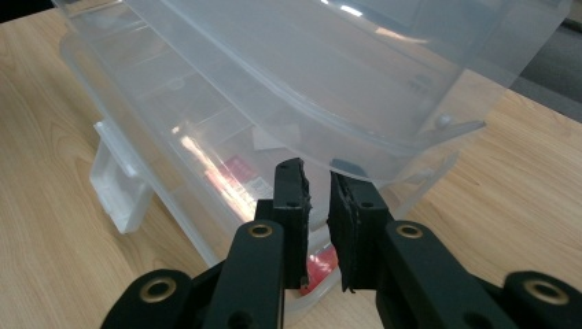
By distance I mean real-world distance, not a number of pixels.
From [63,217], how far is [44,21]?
0.378 metres

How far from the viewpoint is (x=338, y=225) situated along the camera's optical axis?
3.76 inches

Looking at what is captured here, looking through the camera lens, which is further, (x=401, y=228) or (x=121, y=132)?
(x=121, y=132)

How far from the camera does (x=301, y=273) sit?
0.080 m

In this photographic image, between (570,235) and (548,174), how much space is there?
7.1 cm

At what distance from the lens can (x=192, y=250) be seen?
0.262m

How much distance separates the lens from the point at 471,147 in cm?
34.3

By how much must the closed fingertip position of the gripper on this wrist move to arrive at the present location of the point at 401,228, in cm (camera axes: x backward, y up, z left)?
(3.8, -0.9, -1.9)

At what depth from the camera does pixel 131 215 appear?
0.681 feet

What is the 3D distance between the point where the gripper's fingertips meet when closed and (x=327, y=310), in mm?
169

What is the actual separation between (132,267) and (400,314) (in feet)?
0.817

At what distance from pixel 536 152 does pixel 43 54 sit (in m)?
0.654

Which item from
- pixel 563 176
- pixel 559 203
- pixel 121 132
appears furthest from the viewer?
pixel 563 176

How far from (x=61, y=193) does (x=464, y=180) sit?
41.1cm

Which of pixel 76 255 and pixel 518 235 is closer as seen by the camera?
pixel 76 255

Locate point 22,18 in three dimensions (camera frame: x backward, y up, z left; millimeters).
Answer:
(-470, 231, 424)

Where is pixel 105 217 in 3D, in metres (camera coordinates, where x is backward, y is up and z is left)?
(-0.277, -0.050, 0.173)

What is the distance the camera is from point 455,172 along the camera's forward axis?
32.2cm

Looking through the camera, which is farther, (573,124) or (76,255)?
(573,124)

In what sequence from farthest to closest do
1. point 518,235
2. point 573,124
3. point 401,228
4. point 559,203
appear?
point 573,124 > point 559,203 > point 518,235 > point 401,228

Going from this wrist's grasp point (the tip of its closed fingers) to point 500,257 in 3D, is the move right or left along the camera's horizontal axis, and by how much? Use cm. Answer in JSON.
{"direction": "right", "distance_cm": 18.1}

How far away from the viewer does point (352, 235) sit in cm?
8.2

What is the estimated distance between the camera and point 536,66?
56.89 inches

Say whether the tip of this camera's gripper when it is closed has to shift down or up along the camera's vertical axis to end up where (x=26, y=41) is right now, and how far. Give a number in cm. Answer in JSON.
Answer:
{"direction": "up", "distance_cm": 18.6}

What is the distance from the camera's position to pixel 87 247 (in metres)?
0.260

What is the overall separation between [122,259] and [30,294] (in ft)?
0.227

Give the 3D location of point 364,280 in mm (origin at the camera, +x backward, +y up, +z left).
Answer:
(-82, -32, -20)
